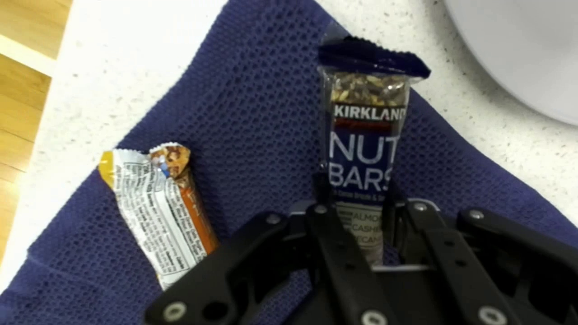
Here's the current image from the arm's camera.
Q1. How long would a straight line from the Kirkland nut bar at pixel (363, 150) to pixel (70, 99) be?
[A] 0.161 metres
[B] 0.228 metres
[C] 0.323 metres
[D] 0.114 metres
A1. A

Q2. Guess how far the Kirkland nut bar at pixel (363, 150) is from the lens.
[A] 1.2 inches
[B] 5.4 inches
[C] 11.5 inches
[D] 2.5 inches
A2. B

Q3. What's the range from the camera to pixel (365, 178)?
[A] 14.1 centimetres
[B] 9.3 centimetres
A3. A

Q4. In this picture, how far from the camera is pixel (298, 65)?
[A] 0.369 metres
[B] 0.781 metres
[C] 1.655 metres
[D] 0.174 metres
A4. D

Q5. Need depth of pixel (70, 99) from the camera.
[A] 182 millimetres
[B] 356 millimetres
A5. A

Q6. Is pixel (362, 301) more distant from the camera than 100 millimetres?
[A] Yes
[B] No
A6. B

